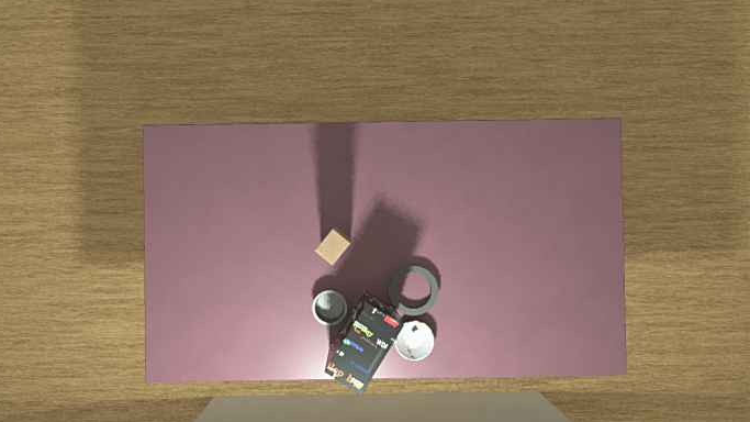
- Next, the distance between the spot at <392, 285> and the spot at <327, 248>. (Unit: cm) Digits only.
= 23.0
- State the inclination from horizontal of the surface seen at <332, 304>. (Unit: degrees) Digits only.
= 0
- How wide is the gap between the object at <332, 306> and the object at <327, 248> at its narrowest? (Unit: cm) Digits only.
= 6.5
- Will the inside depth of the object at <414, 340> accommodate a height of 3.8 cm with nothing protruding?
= no
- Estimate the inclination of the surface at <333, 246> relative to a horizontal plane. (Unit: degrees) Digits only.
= 0
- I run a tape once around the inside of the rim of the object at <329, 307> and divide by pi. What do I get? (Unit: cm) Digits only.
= 6.2
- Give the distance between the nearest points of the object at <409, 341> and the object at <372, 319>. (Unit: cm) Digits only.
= 2.0
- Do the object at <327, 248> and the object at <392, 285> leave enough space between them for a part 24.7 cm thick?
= no
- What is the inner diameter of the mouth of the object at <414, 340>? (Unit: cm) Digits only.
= 7.7
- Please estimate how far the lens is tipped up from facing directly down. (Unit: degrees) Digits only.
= 2
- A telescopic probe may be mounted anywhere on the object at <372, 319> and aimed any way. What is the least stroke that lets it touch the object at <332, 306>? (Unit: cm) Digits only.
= 1.0
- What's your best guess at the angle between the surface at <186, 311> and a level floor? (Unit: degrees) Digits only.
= 0
